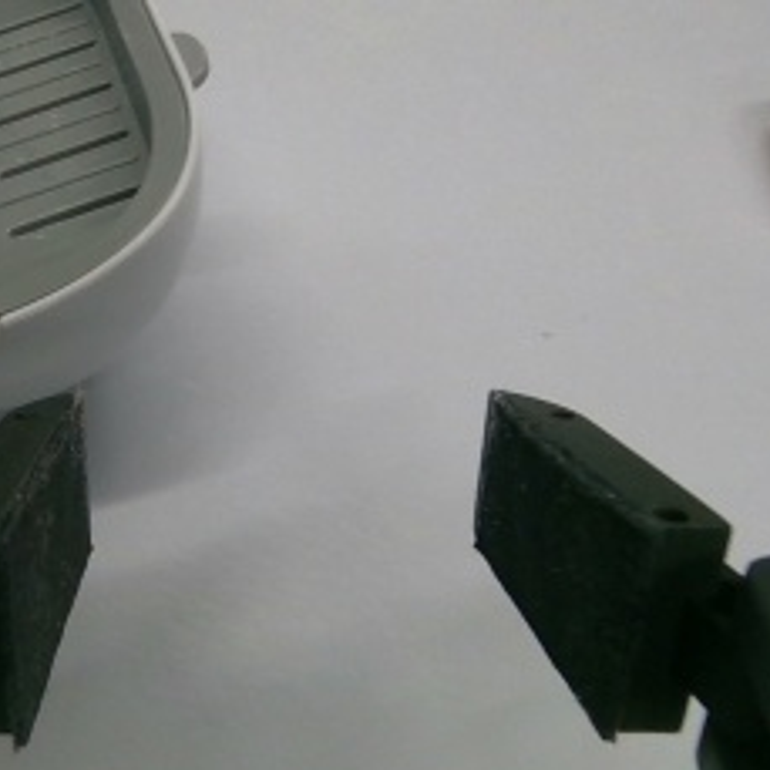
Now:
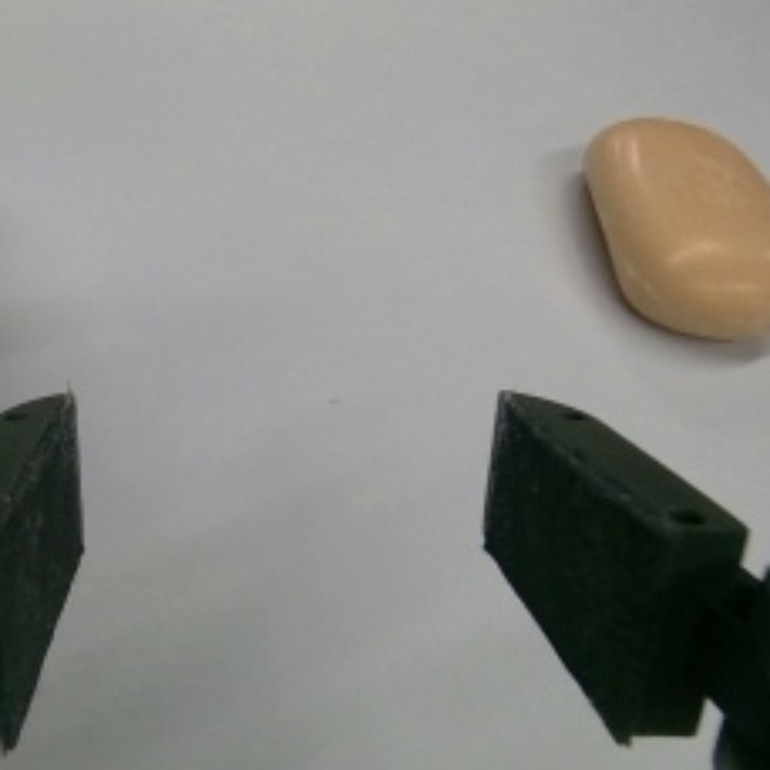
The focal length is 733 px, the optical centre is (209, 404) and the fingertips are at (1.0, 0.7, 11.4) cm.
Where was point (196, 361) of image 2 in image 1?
[401, 294]
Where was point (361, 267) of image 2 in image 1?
[560, 211]
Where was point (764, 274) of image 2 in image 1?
out of view
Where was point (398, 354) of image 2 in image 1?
[603, 300]
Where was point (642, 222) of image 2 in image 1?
out of view
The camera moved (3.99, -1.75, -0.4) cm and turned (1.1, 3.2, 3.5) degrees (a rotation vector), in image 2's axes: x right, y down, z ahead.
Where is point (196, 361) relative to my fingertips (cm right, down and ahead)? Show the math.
In image 1: (401, 294)
Lens distortion: small
Corrected for the turn = (401, 294) rotated by (-1.1, -3.2, -3.5) degrees = (351, 300)
Parallax in x = 351 - 196 = 155 px
Pixels from centre = 351 - 209 = 142 px
Depth = (focal length * move right - pixels from centre * move ahead) / parallax = (733 * 3.99 - 142 * (-0.4)) / 155 = (2924.67 - (-56.8)) / 155 = 2981.47 / 155 = 19.2 cm
Right of the camera = (x - centre x) * depth / focal length = (196 - 209) * 19.2 / 733 = -0.3 cm
Down from the camera = (y - centre y) * depth / focal length = (361 - 404) * 19.2 / 733 = -1.1 cm
Offset = (right, down, depth) - fingertips = (-0.3, -1.1, 19.2) - (1.0, 0.7, 11.4) = (-1.3, -1.8, 7.8) cm
Between the fingers? no
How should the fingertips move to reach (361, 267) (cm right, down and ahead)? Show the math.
In image 1: (560, 211)
Lens distortion: small
Corrected for the turn = (560, 211) rotated by (-1.1, -3.2, -3.5) degrees = (498, 211)
Parallax in x = 498 - 361 = 137 px
Pixels from centre = 498 - 209 = 289 px
Depth = (focal length * move right - pixels from centre * move ahead) / parallax = (733 * 3.99 - 289 * (-0.4)) / 137 = (2924.67 - (-115.6)) / 137 = 3040.27 / 137 = 22.2 cm
Right of the camera = (x - centre x) * depth / focal length = (361 - 209) * 22.2 / 733 = 4.6 cm
Down from the camera = (y - centre y) * depth / focal length = (267 - 404) * 22.2 / 733 = -4.1 cm
Offset = (right, down, depth) - fingertips = (4.6, -4.1, 22.2) - (1.0, 0.7, 11.4) = (3.6, -4.8, 10.8) cm
Between the fingers? no
